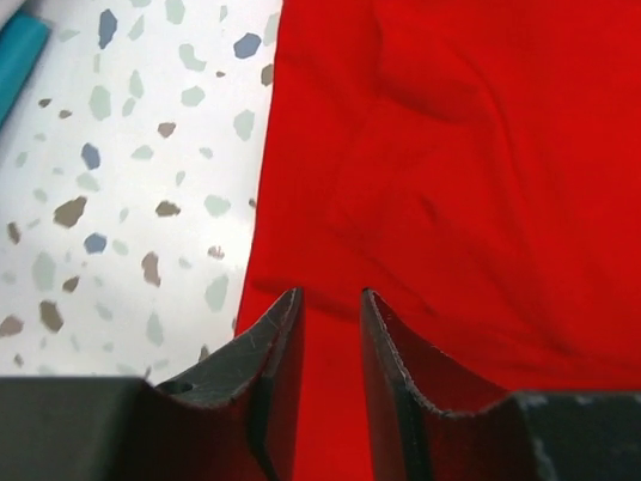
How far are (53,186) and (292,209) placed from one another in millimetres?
156

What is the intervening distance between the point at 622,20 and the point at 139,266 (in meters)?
0.265

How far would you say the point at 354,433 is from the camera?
0.770ft

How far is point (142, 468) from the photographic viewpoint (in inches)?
1.49

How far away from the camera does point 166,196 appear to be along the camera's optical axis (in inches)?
10.50

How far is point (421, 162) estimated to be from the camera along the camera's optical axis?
0.216m

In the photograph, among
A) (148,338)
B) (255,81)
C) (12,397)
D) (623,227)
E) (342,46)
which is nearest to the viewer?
(12,397)

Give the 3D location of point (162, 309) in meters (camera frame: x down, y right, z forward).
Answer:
(0.039, -0.091, 0.272)

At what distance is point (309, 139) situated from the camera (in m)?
0.234

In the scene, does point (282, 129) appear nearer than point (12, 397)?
No

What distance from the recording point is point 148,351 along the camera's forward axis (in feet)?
0.904

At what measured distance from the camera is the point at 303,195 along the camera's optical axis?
0.238 m

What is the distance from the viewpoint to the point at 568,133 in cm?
19.6

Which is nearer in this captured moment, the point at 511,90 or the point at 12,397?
the point at 12,397

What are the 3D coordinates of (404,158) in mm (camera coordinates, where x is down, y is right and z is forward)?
(-38, 39, 218)

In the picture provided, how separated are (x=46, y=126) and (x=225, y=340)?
170 millimetres

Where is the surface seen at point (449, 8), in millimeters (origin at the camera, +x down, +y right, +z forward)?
(-101, 56, 203)

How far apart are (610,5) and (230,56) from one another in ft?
0.584

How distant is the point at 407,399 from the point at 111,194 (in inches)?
9.99

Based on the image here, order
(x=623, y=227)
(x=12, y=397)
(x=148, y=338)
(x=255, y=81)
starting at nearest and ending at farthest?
(x=12, y=397) → (x=623, y=227) → (x=255, y=81) → (x=148, y=338)

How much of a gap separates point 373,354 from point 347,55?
0.161m

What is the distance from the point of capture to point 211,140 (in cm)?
25.7

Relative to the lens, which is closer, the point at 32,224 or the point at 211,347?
the point at 211,347
